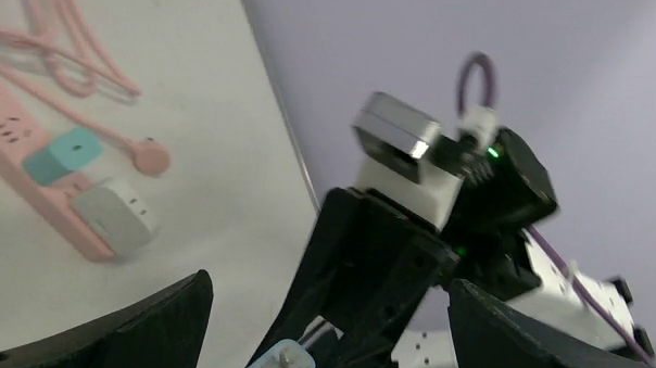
### Is the pink power strip at pixel column 23, row 135 placed to the left of the hand?
yes

### Keeping the gripper fixed, which way in the image must the teal plug at pixel column 76, row 148 be moved to line up with it: left or right?
right

